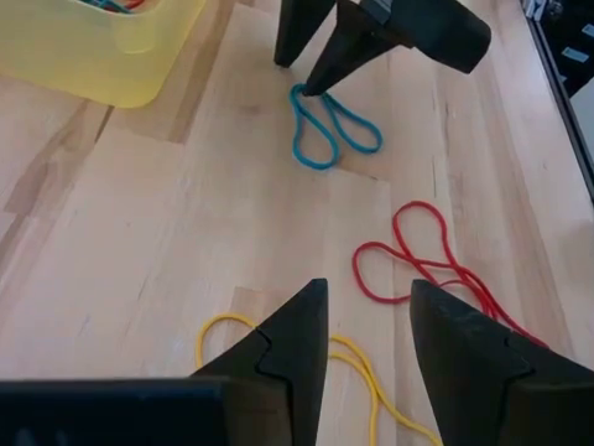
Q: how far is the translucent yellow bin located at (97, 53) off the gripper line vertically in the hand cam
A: Up 0.068 metres.
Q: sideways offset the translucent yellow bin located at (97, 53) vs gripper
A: Left 0.127 metres.
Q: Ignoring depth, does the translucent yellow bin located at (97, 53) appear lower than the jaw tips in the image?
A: No.
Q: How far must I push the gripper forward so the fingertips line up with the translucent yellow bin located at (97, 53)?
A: 0.114 metres.
